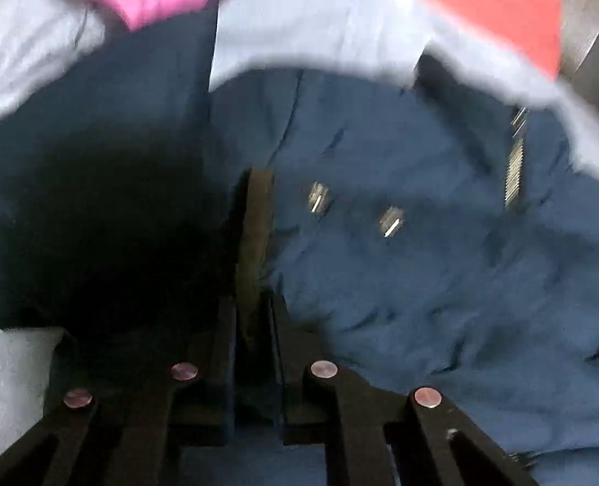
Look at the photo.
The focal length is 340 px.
Question: What's the camera depth reading for the spot at pixel (423, 178)?
Answer: about 201 mm

Question: The spot at pixel (373, 33) closer than 590 mm to the lens?
Answer: yep

Question: Give me the depth of the spot at pixel (433, 149).
Answer: about 214 mm

